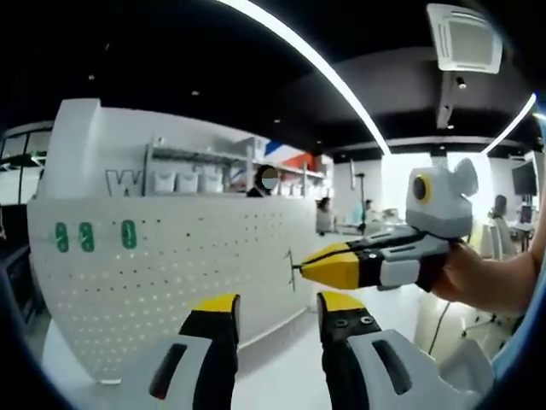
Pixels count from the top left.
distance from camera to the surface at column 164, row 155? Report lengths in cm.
Looks like 210.3 centimeters.
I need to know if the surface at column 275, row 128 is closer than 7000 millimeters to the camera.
Yes
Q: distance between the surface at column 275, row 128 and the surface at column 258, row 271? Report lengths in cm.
Best guess: 344.1 centimeters.
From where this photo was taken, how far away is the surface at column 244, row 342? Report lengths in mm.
362 millimeters, roughly.
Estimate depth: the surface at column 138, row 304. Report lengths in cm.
I'd say 20.5 centimeters.
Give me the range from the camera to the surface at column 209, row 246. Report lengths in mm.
About 312 millimeters.
